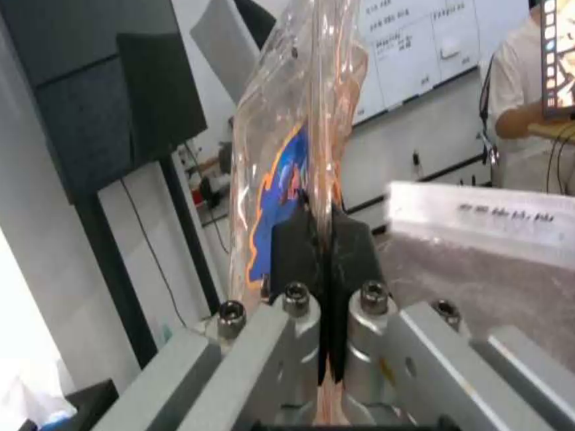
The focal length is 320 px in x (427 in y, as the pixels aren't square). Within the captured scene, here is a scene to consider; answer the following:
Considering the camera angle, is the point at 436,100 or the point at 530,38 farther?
the point at 436,100

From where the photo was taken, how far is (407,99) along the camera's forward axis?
2.537 metres

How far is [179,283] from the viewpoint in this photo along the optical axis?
1.236 metres

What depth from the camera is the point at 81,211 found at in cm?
75.9

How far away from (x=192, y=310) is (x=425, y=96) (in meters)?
2.335

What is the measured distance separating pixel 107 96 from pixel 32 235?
1.072 feet

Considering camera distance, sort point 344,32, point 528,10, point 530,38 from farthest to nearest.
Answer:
point 528,10 > point 530,38 > point 344,32

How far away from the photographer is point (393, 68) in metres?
2.495

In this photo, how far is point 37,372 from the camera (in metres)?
0.660

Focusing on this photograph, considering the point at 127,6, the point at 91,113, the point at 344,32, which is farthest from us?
the point at 127,6

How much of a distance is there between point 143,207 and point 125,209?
0.088m

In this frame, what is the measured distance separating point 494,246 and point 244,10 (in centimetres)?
161.7

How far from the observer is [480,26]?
2.437 meters

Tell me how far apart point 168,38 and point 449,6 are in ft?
6.931

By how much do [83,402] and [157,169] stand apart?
0.732 m

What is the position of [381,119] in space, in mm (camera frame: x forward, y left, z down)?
(2763, -805, -620)

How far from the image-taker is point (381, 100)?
2.544 meters

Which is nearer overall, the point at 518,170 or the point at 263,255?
the point at 263,255

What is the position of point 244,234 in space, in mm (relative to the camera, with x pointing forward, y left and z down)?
(150, 20, 6)

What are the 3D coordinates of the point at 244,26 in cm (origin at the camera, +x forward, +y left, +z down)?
(144.7, 19.3, -64.1)

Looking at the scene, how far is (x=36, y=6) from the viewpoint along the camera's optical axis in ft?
2.298

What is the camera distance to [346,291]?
9.8cm
